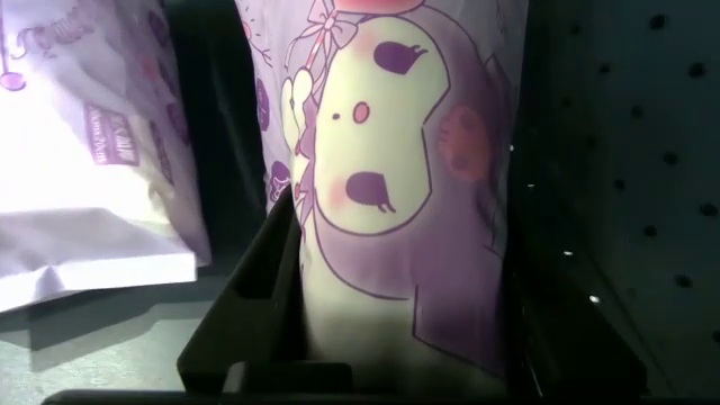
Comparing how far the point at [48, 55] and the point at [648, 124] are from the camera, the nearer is the point at [48, 55].
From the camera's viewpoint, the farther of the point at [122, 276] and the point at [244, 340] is the point at [122, 276].
